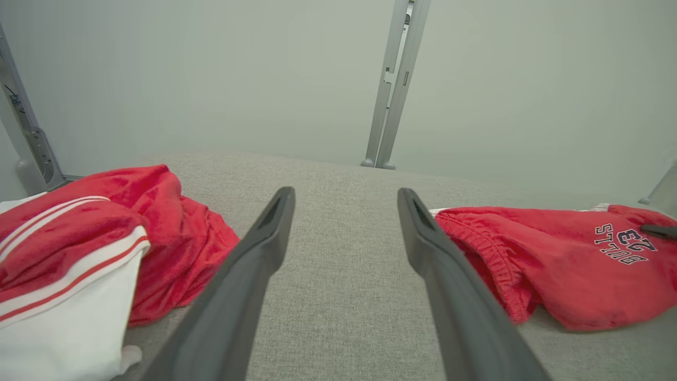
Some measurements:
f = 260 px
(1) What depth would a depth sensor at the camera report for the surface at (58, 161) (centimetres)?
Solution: 79
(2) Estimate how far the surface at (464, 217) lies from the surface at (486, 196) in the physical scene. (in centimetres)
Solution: 18
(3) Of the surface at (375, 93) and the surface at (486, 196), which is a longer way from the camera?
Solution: surface at (375, 93)
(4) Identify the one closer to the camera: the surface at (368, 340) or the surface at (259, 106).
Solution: surface at (368, 340)
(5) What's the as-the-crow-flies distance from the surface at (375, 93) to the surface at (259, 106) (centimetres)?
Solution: 32
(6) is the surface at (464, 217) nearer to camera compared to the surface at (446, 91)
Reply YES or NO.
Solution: YES.
